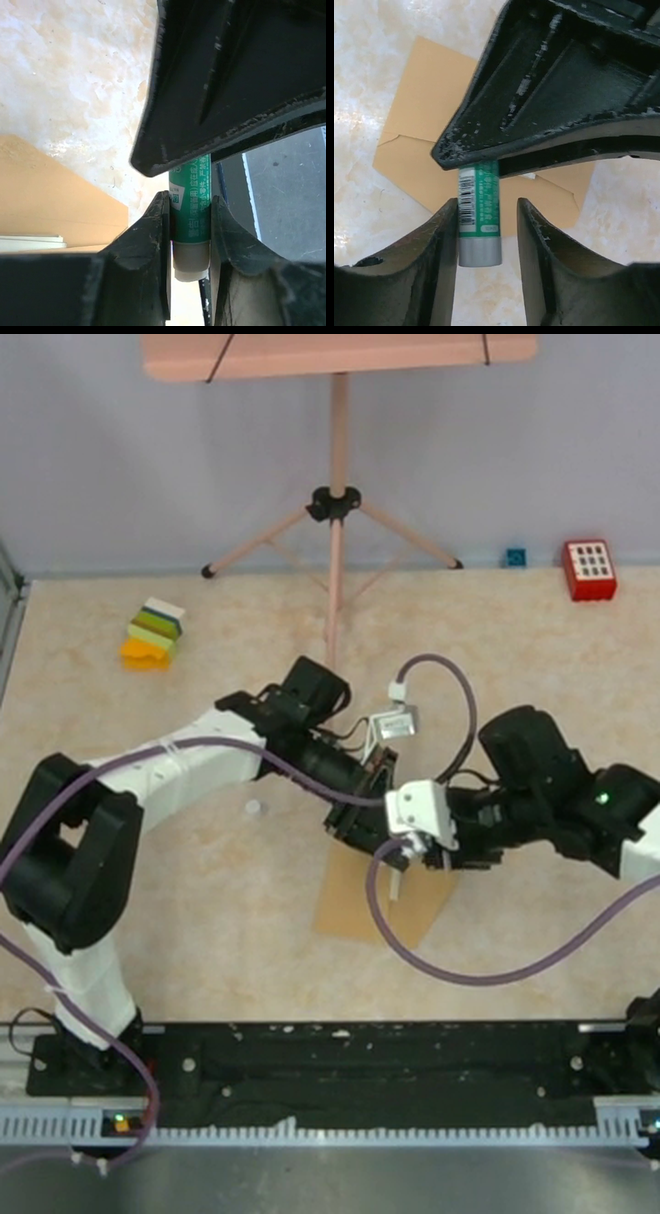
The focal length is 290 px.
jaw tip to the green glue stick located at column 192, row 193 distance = 1 in
